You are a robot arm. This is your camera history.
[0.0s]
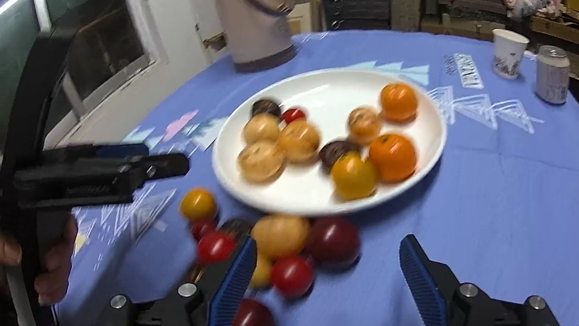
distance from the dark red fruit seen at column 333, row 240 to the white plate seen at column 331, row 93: 9.8 in
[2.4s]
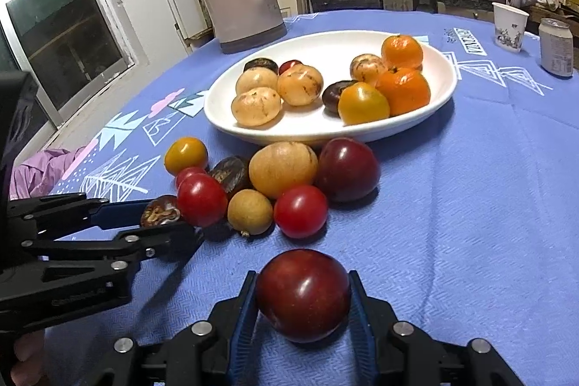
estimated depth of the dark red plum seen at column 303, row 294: 3.9 in
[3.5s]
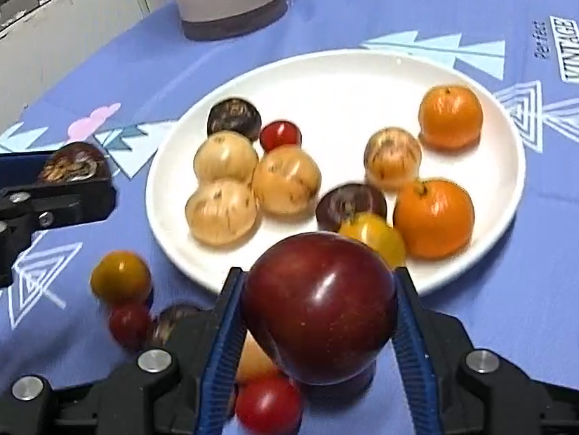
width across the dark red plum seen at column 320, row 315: 1.6 in
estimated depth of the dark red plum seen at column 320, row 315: 3.9 in
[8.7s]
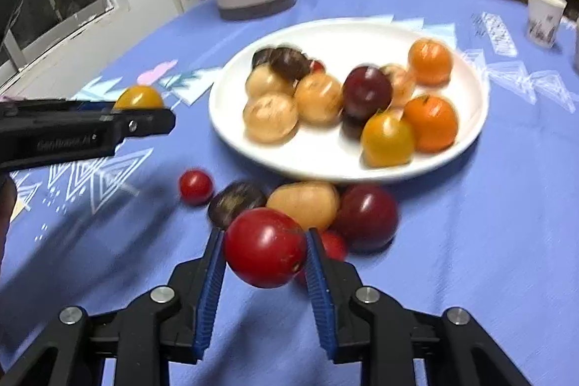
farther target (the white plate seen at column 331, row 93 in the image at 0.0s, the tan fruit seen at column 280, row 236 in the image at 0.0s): the white plate
